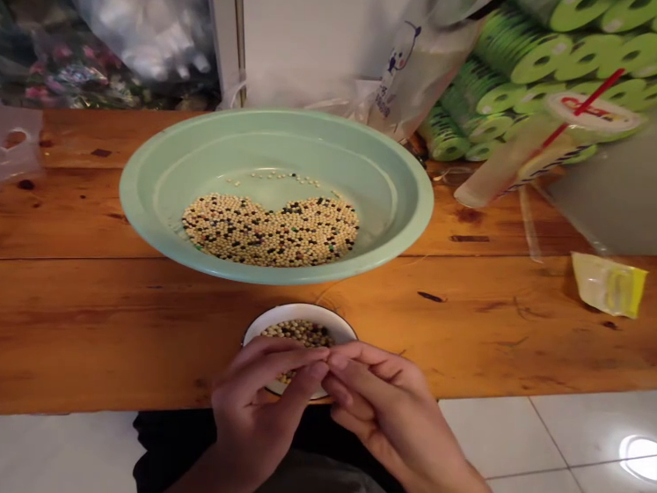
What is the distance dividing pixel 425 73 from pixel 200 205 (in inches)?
16.20

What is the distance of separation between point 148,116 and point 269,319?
1.900 feet

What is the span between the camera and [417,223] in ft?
1.028

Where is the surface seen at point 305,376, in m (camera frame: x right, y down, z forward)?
(-0.015, 0.113, 0.178)

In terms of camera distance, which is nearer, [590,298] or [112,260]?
[112,260]

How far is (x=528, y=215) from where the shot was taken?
51.8 centimetres

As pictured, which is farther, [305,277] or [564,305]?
[564,305]

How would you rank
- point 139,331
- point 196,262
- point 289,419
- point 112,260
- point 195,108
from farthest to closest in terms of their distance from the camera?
point 195,108
point 112,260
point 139,331
point 196,262
point 289,419

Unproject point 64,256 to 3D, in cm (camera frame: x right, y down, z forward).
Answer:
(-33.7, 1.7, 29.6)

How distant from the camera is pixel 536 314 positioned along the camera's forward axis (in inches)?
15.94

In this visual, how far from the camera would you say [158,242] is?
231 millimetres

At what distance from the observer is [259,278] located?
0.789 ft

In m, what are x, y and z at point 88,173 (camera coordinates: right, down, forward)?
(-0.382, -0.158, 0.385)

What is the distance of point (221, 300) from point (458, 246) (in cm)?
35.0

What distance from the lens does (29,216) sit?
0.317 meters

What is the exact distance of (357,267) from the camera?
0.266m

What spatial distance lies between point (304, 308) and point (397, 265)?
0.172 metres

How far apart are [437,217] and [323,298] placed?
25.9cm

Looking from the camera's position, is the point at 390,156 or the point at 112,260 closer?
the point at 112,260

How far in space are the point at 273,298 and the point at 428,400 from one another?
0.643 ft

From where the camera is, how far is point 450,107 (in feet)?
1.802

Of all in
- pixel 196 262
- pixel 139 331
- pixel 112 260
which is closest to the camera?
pixel 196 262

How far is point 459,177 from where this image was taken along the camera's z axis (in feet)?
1.781
